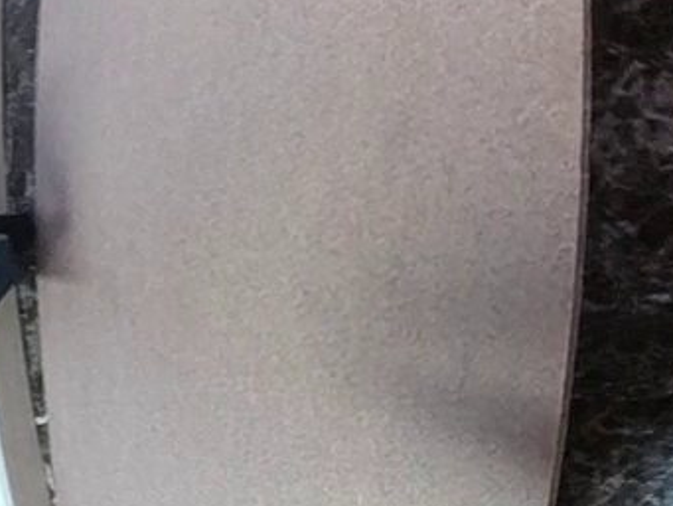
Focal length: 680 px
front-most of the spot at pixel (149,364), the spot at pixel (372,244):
The spot at pixel (372,244)
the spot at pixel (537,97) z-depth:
12.5 cm
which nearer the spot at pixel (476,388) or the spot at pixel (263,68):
The spot at pixel (476,388)
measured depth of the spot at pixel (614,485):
12.5 cm
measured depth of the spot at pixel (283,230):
17.9 cm
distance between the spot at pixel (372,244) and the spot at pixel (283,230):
3.2 cm
